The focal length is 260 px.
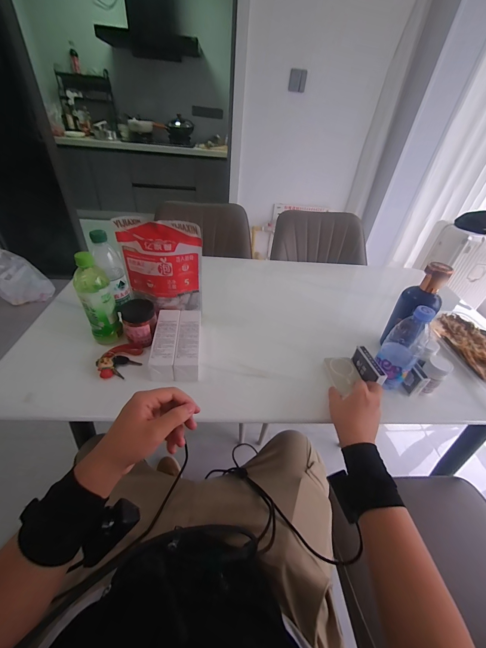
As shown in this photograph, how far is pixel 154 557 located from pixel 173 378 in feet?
0.933

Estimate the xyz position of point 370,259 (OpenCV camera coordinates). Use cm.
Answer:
(98.3, -50.1, 204.4)

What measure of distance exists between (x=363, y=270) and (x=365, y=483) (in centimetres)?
199.7

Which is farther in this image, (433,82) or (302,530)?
(433,82)

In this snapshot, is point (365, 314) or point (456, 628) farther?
point (365, 314)

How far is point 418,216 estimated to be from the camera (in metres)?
2.328

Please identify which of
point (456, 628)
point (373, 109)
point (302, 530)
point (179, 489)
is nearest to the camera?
point (456, 628)

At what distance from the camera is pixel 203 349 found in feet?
2.021

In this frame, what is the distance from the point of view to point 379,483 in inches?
15.36

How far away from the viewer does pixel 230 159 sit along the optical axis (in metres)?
1.735

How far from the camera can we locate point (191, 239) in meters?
0.581

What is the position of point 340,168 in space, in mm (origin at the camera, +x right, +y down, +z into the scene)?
(687, -1093, 1858)

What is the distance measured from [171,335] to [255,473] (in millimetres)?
371

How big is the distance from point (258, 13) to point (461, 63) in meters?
1.092

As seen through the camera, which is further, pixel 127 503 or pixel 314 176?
pixel 314 176

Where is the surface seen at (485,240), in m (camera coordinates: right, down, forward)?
(1.666, -0.576, 1.816)

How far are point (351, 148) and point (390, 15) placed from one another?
588 millimetres

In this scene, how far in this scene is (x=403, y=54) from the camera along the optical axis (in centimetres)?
148.9

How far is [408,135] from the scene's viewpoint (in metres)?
1.587

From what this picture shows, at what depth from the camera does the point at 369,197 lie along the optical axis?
75.67 inches

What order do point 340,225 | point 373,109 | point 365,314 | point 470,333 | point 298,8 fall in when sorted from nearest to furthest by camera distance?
1. point 470,333
2. point 340,225
3. point 298,8
4. point 373,109
5. point 365,314

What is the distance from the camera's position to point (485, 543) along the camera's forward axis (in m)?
0.653

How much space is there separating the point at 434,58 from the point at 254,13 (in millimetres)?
965
